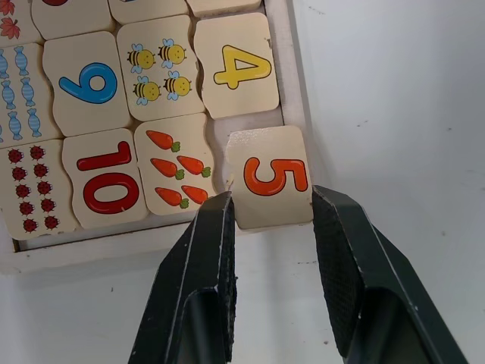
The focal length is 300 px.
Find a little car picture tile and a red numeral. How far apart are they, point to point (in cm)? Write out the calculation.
Little car picture tile: pixel (157, 56), depth ≈ 10.5 cm
Red numeral: pixel (271, 187), depth ≈ 9.5 cm
Gap in the image plane ≈ 6.2 cm
Depth gap = 10.5 - 9.5 = 1.0 cm
Straight-line distance = √(gap in the image plane² + depth gap²) = √(6.2² + 1.0²) = 6.3 cm
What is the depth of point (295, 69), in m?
0.109
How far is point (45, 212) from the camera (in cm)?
11.2
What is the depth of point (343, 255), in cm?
6.9
